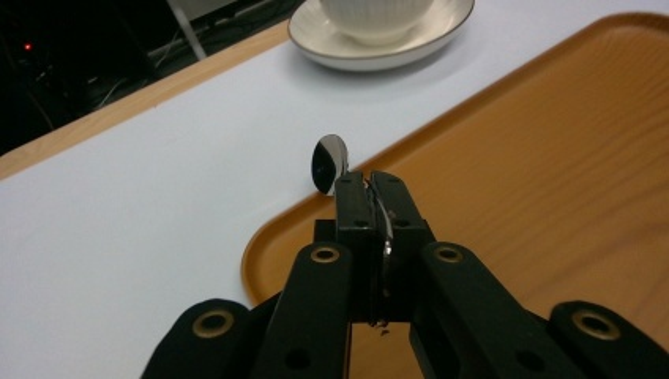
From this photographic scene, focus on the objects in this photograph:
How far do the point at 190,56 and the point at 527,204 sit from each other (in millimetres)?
1993

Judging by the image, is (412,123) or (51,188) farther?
(51,188)

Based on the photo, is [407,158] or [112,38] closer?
[407,158]

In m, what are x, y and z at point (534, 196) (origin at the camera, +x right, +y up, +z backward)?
(0.122, -0.004, -0.208)

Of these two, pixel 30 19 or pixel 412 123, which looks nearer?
pixel 412 123

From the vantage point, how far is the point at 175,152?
1.015 feet

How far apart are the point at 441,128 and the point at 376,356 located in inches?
6.41

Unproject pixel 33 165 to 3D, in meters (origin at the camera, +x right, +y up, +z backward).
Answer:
(-0.302, 0.025, -0.341)

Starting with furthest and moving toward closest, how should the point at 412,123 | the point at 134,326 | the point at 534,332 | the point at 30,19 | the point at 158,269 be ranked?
the point at 30,19, the point at 412,123, the point at 158,269, the point at 134,326, the point at 534,332

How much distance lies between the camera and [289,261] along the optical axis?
0.21 m

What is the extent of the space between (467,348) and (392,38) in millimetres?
316

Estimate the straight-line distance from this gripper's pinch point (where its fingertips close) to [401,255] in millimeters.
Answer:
35

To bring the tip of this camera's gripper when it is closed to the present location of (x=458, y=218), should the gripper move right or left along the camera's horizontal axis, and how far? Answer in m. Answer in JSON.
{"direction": "right", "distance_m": 0.066}

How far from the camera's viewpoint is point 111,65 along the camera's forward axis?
163.1cm

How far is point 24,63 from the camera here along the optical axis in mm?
1213

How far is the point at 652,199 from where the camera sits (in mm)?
192

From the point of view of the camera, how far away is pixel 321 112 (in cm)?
30.3

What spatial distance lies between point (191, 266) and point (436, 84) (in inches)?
9.57

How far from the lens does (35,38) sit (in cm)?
150.1

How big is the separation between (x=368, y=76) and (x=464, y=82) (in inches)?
3.43

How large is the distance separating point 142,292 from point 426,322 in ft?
0.69

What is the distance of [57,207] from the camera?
0.964 feet

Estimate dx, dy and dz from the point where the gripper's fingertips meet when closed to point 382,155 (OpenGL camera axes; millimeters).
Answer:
(24, 31, -124)

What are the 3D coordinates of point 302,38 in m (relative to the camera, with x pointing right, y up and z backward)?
(-0.033, 0.153, -0.346)

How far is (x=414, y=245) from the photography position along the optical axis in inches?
3.18

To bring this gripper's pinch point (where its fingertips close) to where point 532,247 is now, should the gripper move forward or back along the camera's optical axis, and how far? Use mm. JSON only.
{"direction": "forward", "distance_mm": 75}

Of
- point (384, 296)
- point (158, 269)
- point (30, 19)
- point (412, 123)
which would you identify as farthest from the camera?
point (30, 19)
